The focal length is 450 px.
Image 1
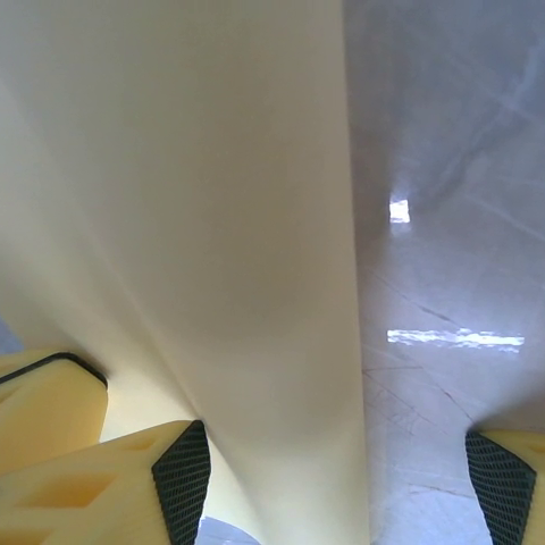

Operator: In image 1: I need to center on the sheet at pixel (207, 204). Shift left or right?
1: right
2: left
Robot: 2
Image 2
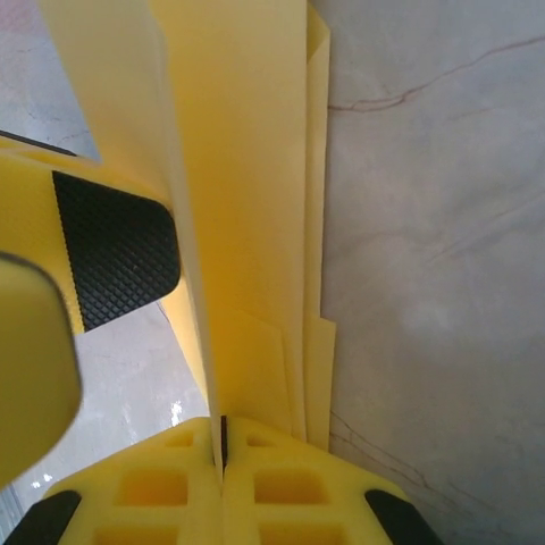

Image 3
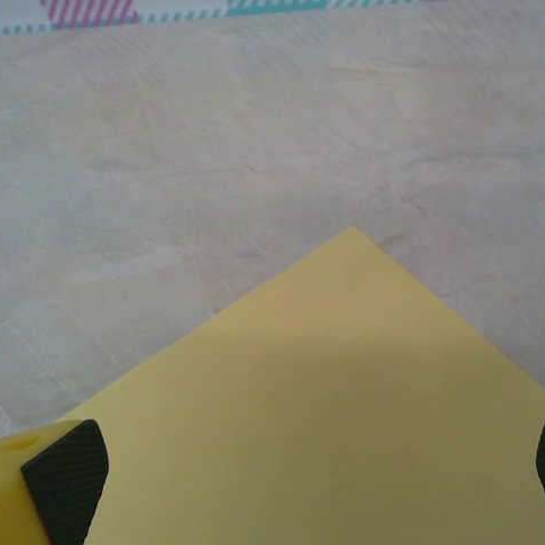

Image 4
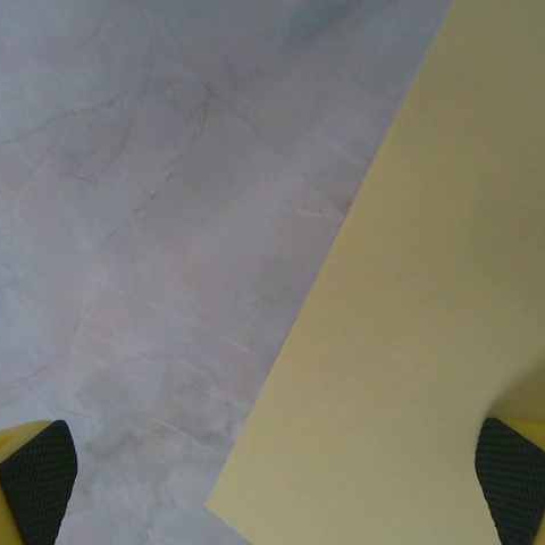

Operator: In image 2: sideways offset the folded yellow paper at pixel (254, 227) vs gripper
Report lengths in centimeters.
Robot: right: 0.6 cm
